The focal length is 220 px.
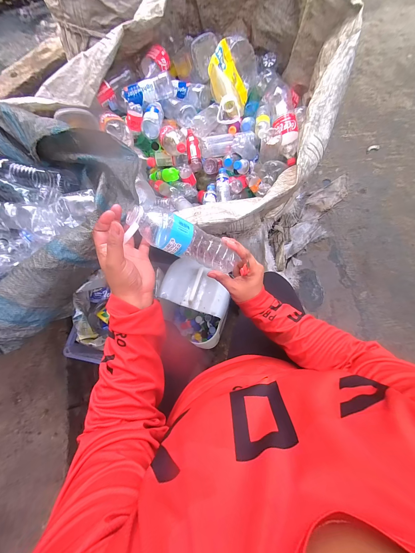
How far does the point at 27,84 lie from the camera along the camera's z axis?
1.52m

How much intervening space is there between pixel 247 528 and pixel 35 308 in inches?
21.42

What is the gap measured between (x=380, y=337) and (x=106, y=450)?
1207 millimetres

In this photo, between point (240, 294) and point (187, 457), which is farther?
point (240, 294)

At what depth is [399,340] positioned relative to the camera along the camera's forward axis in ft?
3.27

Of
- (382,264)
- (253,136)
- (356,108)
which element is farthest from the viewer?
(356,108)

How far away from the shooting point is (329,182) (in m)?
1.34

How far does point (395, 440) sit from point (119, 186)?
0.63 metres

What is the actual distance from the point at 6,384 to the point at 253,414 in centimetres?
92.0

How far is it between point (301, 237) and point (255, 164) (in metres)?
0.51

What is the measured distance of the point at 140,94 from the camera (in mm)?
851

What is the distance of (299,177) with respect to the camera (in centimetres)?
60.1

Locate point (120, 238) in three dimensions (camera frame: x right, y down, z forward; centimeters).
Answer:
(-10.3, -4.5, 26.0)

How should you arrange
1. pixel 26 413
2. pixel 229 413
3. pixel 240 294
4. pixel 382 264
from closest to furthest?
pixel 229 413
pixel 240 294
pixel 26 413
pixel 382 264

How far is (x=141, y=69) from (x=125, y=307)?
113.9 cm

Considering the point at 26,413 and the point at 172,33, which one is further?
the point at 172,33

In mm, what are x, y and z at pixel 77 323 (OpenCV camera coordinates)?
(-378, 137, 635)

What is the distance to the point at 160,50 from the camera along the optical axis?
884mm

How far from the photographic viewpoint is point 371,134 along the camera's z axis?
1367 millimetres

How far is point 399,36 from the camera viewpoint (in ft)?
4.88

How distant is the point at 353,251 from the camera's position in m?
1.21

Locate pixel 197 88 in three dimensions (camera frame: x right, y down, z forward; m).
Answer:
(-0.039, -0.742, 0.863)

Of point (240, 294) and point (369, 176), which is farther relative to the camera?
point (369, 176)
